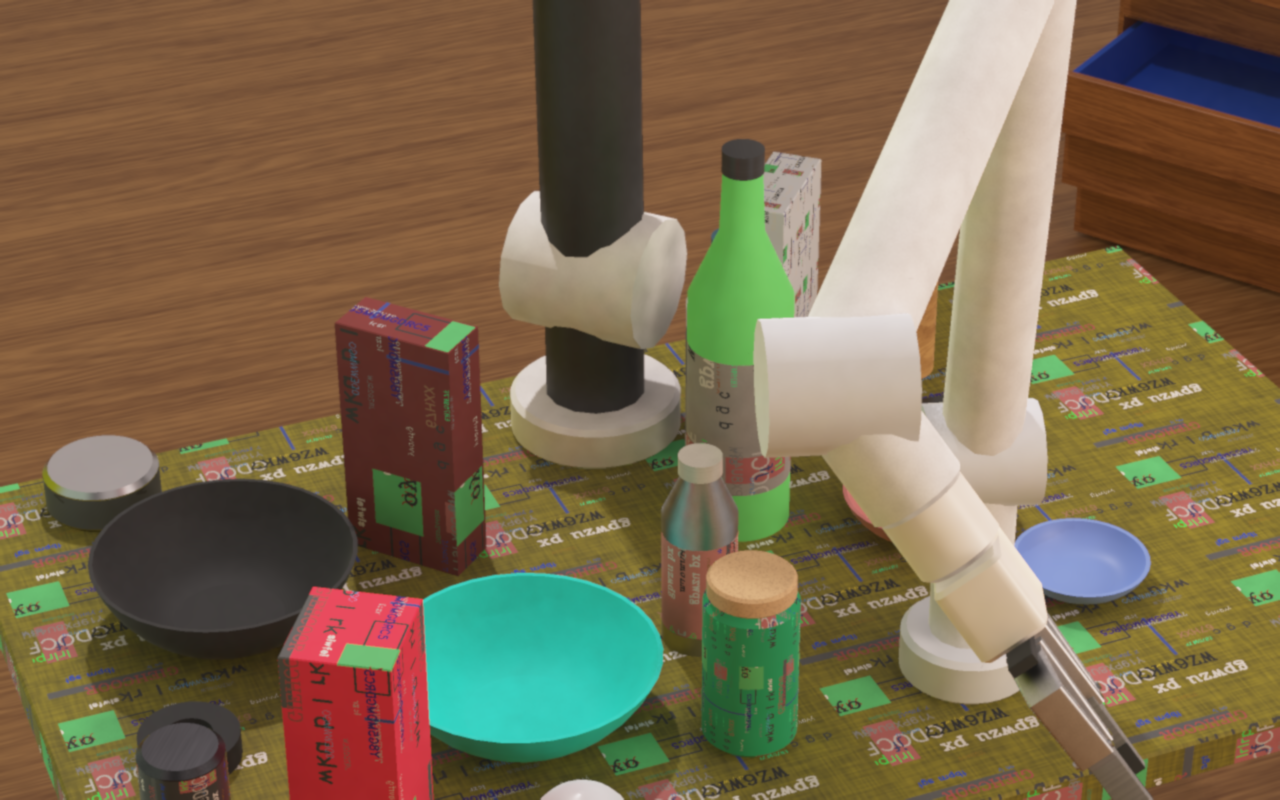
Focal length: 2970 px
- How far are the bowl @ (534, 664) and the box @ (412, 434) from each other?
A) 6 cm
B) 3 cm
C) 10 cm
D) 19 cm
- D
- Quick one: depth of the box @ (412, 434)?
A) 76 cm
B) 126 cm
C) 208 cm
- C
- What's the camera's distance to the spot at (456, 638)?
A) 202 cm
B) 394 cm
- A
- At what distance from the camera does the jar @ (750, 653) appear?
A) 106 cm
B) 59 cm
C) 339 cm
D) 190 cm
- D
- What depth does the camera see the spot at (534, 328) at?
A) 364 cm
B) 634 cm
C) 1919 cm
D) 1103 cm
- A
